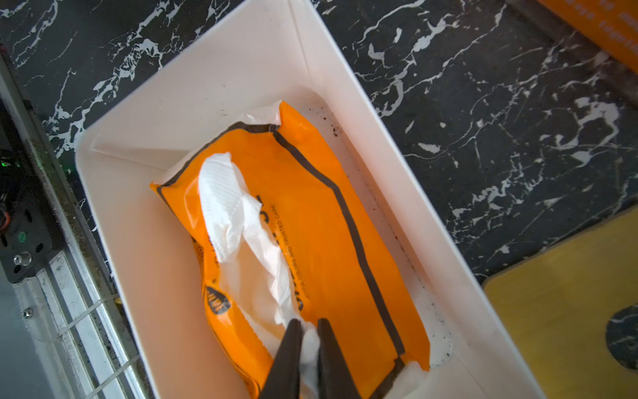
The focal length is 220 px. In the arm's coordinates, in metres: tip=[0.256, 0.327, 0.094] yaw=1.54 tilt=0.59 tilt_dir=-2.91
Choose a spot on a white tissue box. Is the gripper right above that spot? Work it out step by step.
White tissue box: at (207, 86)
Where the gripper would land: (311, 329)
Gap right in the image ≈ -0.066 m
Gap up in the image ≈ 0.118 m
Image right, in the arm's axes = (cos(yaw), sin(yaw)) = (cos(1.54), sin(1.54)) = (0.031, 1.000)
Image up, in the arm's axes = (-sin(yaw), cos(yaw)) = (-1.000, 0.031)
Move = gap right · image right + gap up · image up = -0.066 · (0.031, 1.000) + 0.118 · (-1.000, 0.031) = (-0.120, -0.062) m
New position = tip + move = (0.256, 0.327) + (-0.120, -0.062) = (0.136, 0.265) m
Distance to move = √((-0.120)² + (-0.062)²) = 0.135 m
Lined up (within 0.02 m)? 0.135 ≥ 0.02, so no
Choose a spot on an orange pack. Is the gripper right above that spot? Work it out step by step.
Orange pack: at (311, 207)
Where the gripper would land: (311, 329)
Gap right in the image ≈ -0.002 m
Gap up in the image ≈ 0.049 m
Image right, in the arm's axes = (cos(yaw), sin(yaw)) = (cos(1.54), sin(1.54)) = (0.031, 1.000)
Image up, in the arm's axes = (-sin(yaw), cos(yaw)) = (-1.000, 0.031)
Move = gap right · image right + gap up · image up = -0.002 · (0.031, 1.000) + 0.049 · (-1.000, 0.031) = (-0.049, 0.000) m
New position = tip + move = (0.256, 0.327) + (-0.049, 0.000) = (0.207, 0.327) m
Distance to move = √((-0.049)² + 0.000²) = 0.049 m
Lined up (within 0.02 m)? 0.049 ≥ 0.02, so no
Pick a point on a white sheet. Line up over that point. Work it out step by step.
White sheet: at (238, 213)
Where the gripper would land: (311, 329)
Gap right in the image ≈ -0.026 m
Gap up in the image ≈ 0.045 m
Image right, in the arm's axes = (cos(yaw), sin(yaw)) = (cos(1.54), sin(1.54)) = (0.031, 1.000)
Image up, in the arm's axes = (-sin(yaw), cos(yaw)) = (-1.000, 0.031)
Move = gap right · image right + gap up · image up = -0.026 · (0.031, 1.000) + 0.045 · (-1.000, 0.031) = (-0.046, -0.025) m
New position = tip + move = (0.256, 0.327) + (-0.046, -0.025) = (0.210, 0.302) m
Distance to move = √((-0.046)² + (-0.025)²) = 0.052 m
Already lined up (within 0.02 m)? 0.052 ≥ 0.02, so no
